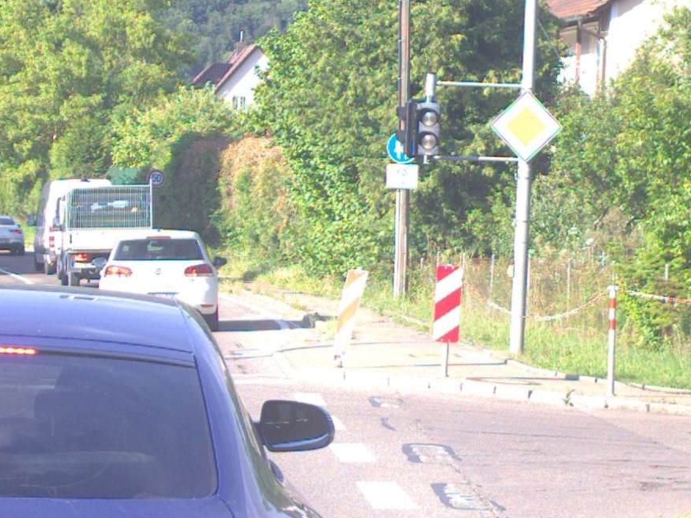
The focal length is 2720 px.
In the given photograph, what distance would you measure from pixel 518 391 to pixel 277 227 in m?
46.9

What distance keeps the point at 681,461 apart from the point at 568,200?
25.5 meters

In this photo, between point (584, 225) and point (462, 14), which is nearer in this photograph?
point (584, 225)

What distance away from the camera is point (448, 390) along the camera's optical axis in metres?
26.4

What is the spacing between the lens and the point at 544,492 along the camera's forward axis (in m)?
16.4

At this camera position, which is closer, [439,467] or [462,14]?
[439,467]

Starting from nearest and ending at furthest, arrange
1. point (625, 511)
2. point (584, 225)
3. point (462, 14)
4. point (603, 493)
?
point (625, 511)
point (603, 493)
point (584, 225)
point (462, 14)

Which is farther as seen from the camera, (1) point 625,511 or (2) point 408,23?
(2) point 408,23

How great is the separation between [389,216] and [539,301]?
12171 millimetres

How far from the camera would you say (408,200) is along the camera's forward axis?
54.6 m

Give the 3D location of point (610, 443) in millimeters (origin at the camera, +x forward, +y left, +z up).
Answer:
(21020, -2045, -1418)

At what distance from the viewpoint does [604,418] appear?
24.0 meters

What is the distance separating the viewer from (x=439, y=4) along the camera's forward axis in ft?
174

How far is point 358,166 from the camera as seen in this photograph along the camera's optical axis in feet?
185

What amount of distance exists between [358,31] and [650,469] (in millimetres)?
35772

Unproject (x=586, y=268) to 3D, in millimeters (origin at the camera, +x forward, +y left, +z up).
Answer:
(40989, -3630, -146)

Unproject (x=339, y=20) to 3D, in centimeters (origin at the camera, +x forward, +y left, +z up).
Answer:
(5411, 11, 472)

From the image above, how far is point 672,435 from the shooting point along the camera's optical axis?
887 inches

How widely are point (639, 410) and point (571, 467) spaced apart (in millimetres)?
6853

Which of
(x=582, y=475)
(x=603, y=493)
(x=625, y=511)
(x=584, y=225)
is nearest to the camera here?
(x=625, y=511)

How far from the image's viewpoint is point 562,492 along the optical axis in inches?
645

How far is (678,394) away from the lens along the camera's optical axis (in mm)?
26798

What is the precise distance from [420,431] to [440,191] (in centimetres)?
3168
